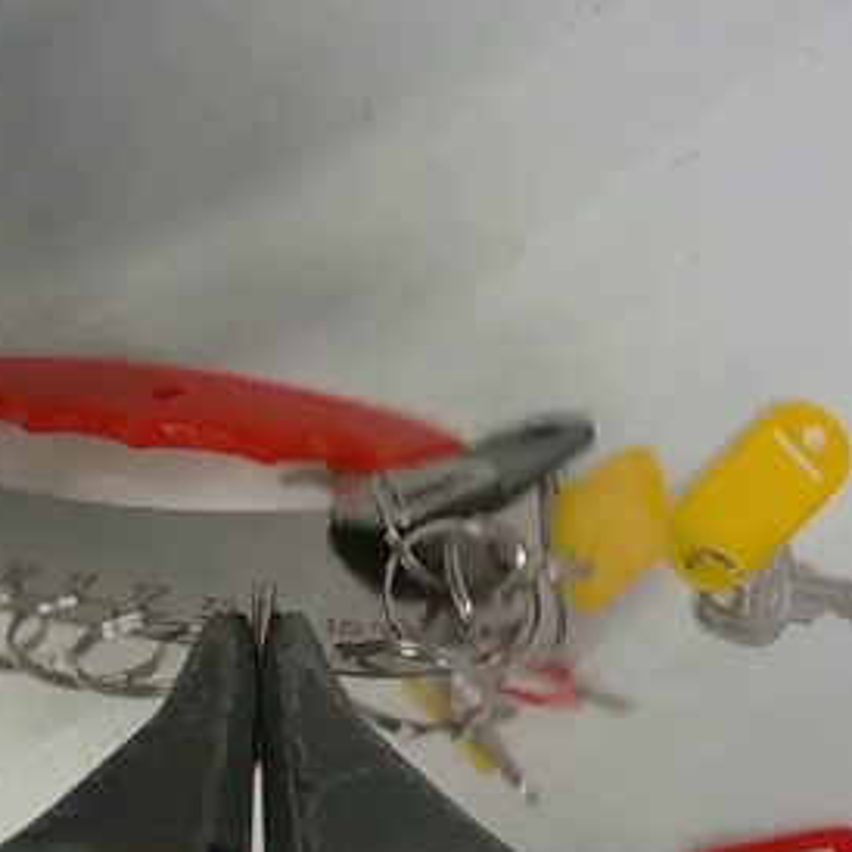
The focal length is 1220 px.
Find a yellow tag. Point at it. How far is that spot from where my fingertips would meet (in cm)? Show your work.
Where the fingertips would meet: at (261, 636), depth ≈ 14.9 cm
Yellow tag: at (785, 464), depth ≈ 25.8 cm
Forward = object depth − fingertip depth = 25.8 − 14.9 = 10.9 cm
Right of the fingertips ≈ 11.0 cm
Down from the fingertips ≈ -2.4 cm
Distance = √(forward² + right² + down²) = √(10.9² + 11.0² + (-2.4)²) = 15.7 cm
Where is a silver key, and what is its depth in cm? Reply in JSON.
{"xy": [785, 595], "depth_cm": 25.8}
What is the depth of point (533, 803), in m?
0.251
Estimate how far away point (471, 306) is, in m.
0.259
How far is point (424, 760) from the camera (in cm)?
25.1
